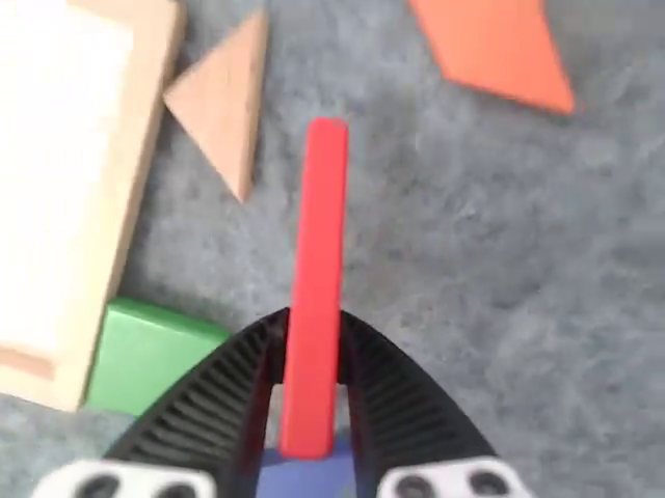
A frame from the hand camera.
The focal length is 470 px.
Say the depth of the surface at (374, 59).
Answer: 5.1in
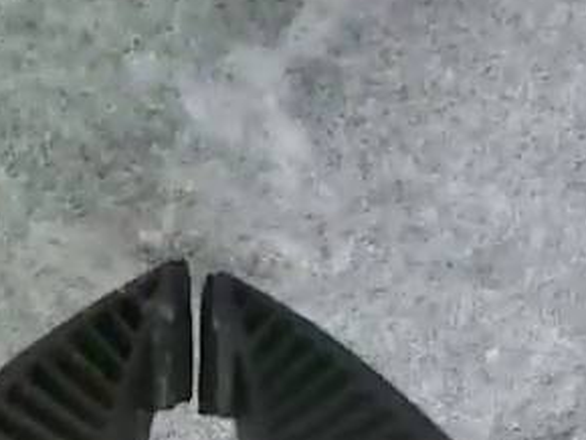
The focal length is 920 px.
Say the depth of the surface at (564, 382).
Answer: 9.6in
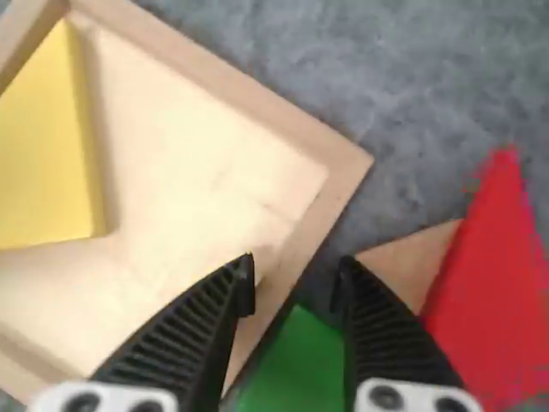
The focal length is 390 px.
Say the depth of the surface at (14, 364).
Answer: 4.8in
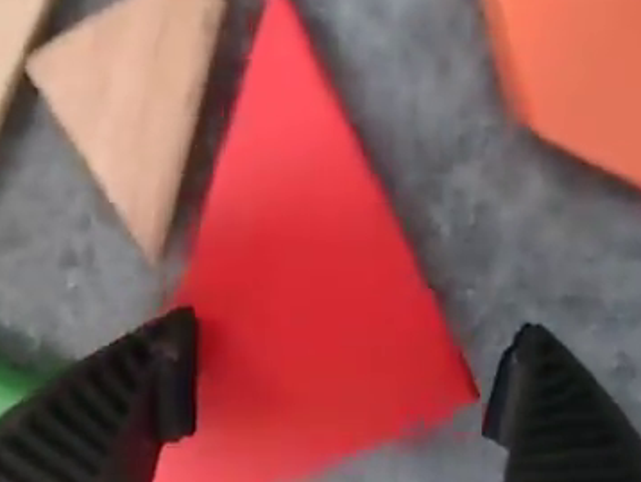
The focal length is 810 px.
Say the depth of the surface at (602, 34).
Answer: 4.6in
